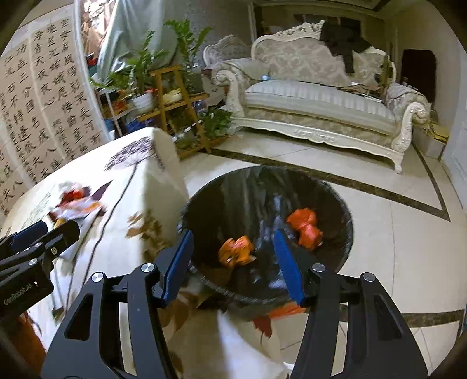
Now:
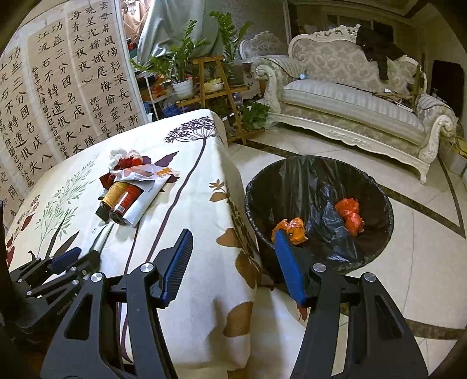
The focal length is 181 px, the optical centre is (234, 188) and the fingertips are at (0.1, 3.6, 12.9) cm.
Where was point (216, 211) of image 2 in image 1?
[129, 249]
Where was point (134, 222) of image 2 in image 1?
[70, 257]
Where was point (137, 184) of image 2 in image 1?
[71, 221]
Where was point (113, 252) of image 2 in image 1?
[59, 286]
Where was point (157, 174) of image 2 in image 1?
[86, 210]
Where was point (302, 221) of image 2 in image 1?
[249, 239]
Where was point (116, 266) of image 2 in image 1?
[62, 298]
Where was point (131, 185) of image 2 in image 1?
[67, 222]
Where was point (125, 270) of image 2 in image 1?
[67, 302]
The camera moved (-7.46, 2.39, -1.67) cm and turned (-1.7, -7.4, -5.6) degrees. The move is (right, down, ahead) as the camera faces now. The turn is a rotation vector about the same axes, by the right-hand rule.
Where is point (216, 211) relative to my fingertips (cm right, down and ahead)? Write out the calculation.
In image 1: (129, 249)
Lens distortion: too large to triangulate
Estimated depth ≈ 18.7 cm
Right of the camera = (x - centre x) × depth / focal length = (216 - 234) × 18.7 / 181 = -1.9 cm
Down from the camera = (y - centre y) × depth / focal length = (211 - 188) × 18.7 / 181 = 2.4 cm
From the fingertips = (right, down, depth) - fingertips = (-1.9, 2.4, 18.7) - (0.1, 3.6, 12.9) = (-2.0, -1.2, 5.8) cm
Would the fingertips close on that exact spot? no
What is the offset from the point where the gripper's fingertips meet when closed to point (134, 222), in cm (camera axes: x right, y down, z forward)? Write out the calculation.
In image 1: (70, 257)
Lens distortion: too large to triangulate
Estimated depth ≈ 18.1 cm
Right of the camera ≈ -11.4 cm
Down from the camera ≈ 3.9 cm
From the fingertips = (right, down, depth) - fingertips = (-11.4, 3.9, 18.1) - (0.1, 3.6, 12.9) = (-11.5, 0.3, 5.2) cm
Would the fingertips close on that exact spot? no
